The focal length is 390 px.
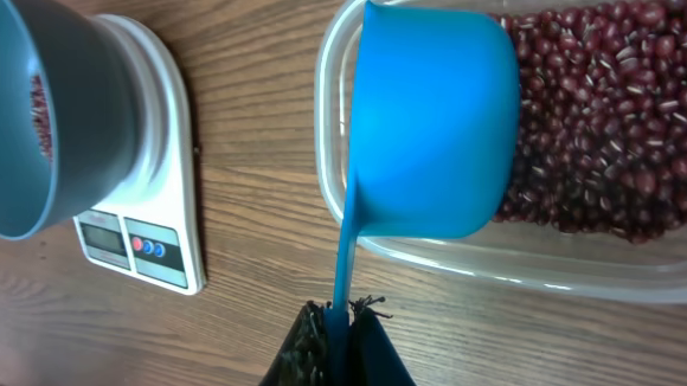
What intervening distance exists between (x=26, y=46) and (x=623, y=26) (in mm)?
383

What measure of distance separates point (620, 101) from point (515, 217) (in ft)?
0.202

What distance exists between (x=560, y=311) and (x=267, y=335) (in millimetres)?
212

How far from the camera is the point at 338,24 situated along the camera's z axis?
0.152m

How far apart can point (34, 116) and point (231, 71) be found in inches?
6.96

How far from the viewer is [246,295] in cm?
31.0

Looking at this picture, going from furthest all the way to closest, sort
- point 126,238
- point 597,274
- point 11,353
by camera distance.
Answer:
point 11,353, point 126,238, point 597,274

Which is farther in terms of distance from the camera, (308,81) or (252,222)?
(252,222)

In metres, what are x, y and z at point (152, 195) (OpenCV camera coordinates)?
(-0.151, 0.002, 0.303)

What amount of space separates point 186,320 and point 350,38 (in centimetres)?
30.3

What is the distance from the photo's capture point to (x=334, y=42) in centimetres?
15.5

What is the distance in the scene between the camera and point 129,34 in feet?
0.901

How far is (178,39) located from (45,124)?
123mm

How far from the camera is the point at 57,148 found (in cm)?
20.7

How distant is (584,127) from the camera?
6.10 inches

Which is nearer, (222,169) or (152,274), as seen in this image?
(222,169)

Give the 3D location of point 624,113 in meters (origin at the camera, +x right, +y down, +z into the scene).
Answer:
(0.109, -0.031, 0.145)

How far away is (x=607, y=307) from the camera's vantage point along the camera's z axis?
19.4cm

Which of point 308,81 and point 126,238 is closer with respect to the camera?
point 308,81

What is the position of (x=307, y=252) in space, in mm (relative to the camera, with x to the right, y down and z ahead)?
(-26, 42, 275)

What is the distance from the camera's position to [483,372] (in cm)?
23.1

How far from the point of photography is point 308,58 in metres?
0.244

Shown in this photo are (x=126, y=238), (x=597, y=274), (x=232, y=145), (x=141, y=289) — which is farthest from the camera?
(x=141, y=289)
